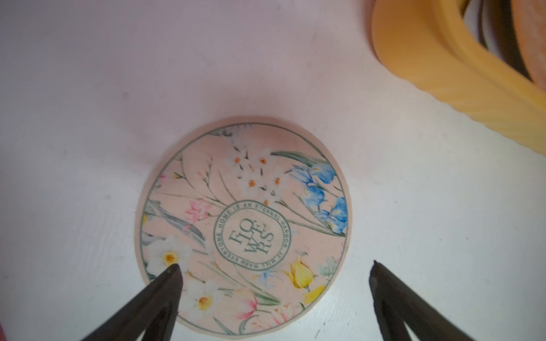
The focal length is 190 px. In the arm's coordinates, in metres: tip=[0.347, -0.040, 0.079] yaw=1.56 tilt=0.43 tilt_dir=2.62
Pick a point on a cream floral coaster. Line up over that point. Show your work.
Cream floral coaster: pixel (242, 224)
Going straight down, the gripper lands at: (256, 226)
Gap right in the picture ≈ -0.011 m
Gap up in the picture ≈ 0.002 m
Picture right, in the arm's axes = (cos(yaw), sin(yaw)) = (cos(1.56), sin(1.56)) = (0.011, 1.000)
Picture up, in the arm's axes = (-sin(yaw), cos(yaw)) = (-1.000, 0.011)
Move = gap right · picture right + gap up · picture up = -0.011 · (0.011, 1.000) + 0.002 · (-1.000, 0.011) = (-0.002, -0.011) m
New position = tip + move = (0.347, -0.040) + (-0.002, -0.011) = (0.345, -0.051) m
Length of the move = √((-0.002)² + (-0.011)²) = 0.011 m
Lined up before the move (within 0.02 m)? 0.011 < 0.02, so yes
